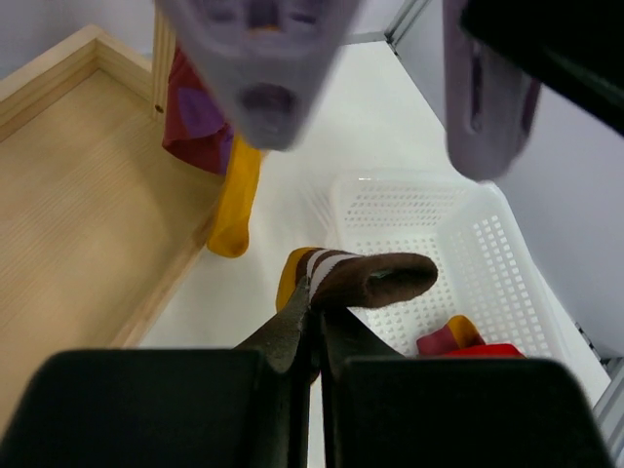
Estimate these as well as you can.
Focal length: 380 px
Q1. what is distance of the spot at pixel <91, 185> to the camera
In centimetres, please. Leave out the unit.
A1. 39.1

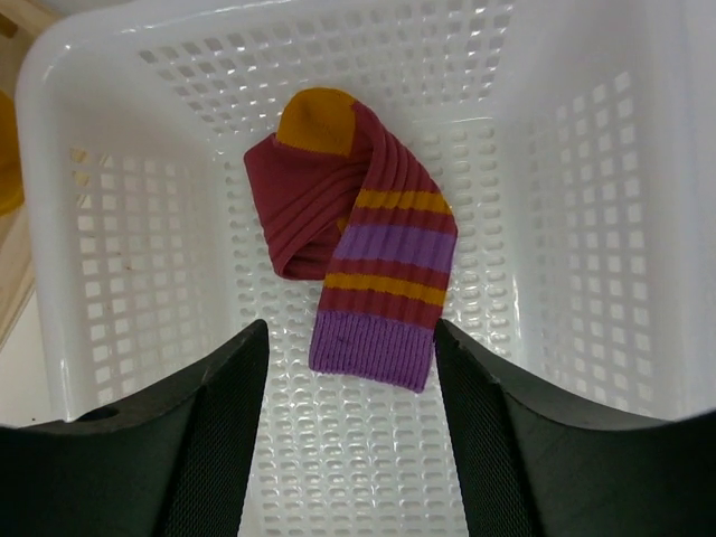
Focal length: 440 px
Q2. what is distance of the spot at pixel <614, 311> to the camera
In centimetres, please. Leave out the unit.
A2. 20.6

